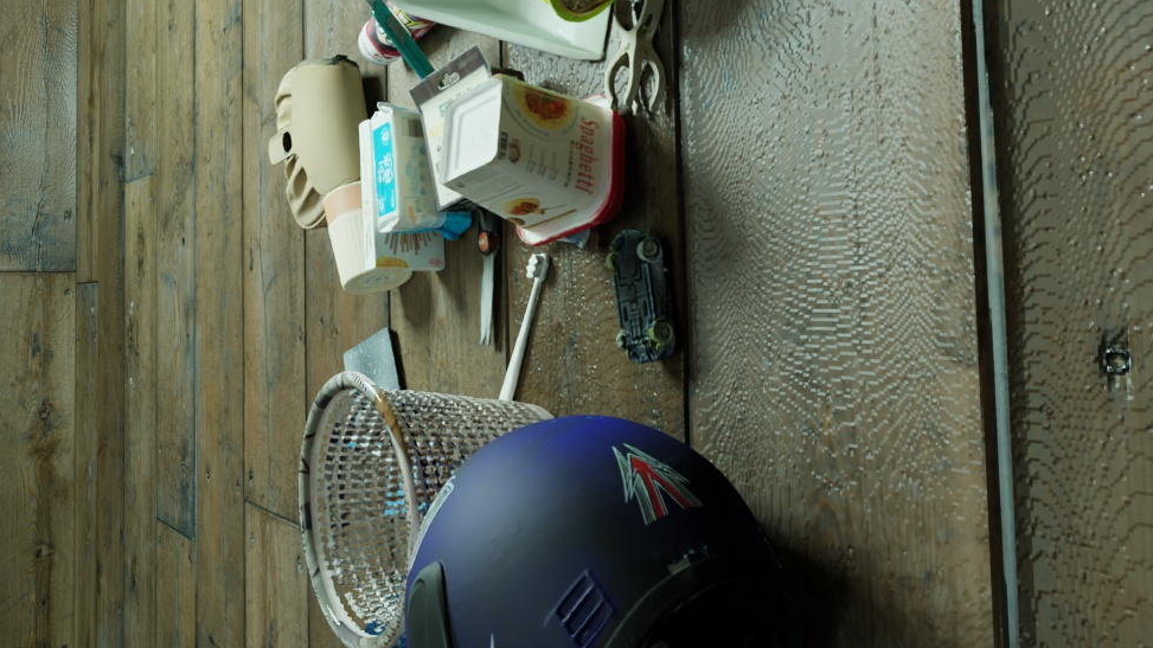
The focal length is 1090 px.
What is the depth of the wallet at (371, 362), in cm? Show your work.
Edge pixels: (387, 327), (387, 389)
Real size ≈ 7.3 cm
Apparent size = 389 - 327 = 62 px
Distance = focal length × real size / apparent size = 1090 × 7.3 / 62 = 128.3 cm
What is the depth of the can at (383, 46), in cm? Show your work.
Edge pixels: (369, 62), (415, 16)
Real size ≈ 7.1 cm
Apparent size = √((415 - 369)² + (62 - 16)²) = 65 px
Distance = focal length × real size / apparent size = 1090 × 7.1 / 65 = 119.1 cm
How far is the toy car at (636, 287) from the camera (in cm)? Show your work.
Edge pixels: (631, 229), (650, 362)
Real size ≈ 10.5 cm
Apparent size = √((650 - 631)² + (362 - 229)²) = 134 px
Distance = focal length × real size / apparent size = 1090 × 10.5 / 134 = 85.4 cm
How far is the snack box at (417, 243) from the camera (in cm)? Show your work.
Edge pixels: (387, 104), (395, 271)
Real size ≈ 17.4 cm
Apparent size = √((395 - 387)² + (271 - 104)²) = 167 px
Distance = focal length × real size / apparent size = 1090 × 17.4 / 167 = 113.6 cm
